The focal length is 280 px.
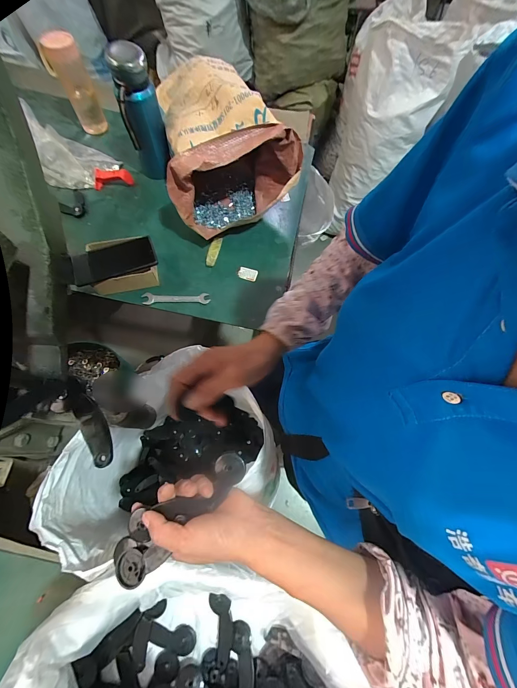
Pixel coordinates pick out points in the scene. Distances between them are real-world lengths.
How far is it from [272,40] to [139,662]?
5.897 ft

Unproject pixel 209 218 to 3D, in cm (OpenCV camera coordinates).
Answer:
(-11.5, -29.3, 66.4)

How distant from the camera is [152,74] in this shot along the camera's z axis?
107.3cm

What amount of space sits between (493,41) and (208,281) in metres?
1.024

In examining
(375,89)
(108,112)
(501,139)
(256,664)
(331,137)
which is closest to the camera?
(501,139)

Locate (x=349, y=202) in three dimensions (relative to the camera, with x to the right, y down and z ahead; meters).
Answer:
(0.476, -0.738, 1.484)

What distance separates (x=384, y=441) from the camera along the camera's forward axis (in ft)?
0.750

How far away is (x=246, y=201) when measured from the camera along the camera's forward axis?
2.322ft

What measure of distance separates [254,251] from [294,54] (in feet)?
3.802

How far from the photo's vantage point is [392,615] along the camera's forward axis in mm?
231

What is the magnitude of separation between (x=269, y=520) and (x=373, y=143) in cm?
139.3

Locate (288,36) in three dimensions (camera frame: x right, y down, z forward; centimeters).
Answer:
(11.6, -119.6, 110.4)

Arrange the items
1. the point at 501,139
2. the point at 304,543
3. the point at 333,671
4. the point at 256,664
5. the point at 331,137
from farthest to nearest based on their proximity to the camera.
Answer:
the point at 331,137
the point at 256,664
the point at 333,671
the point at 304,543
the point at 501,139

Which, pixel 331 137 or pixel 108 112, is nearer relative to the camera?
pixel 108 112

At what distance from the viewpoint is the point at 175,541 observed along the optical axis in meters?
0.270

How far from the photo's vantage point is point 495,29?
0.747 meters

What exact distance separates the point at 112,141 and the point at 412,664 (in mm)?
970

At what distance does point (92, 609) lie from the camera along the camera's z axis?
0.331 metres

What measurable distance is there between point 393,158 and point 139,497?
58.64 inches

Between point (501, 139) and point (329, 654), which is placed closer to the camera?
point (501, 139)

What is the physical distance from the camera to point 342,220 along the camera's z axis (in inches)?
60.77

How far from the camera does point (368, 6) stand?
108.4 cm

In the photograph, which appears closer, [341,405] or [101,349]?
[341,405]
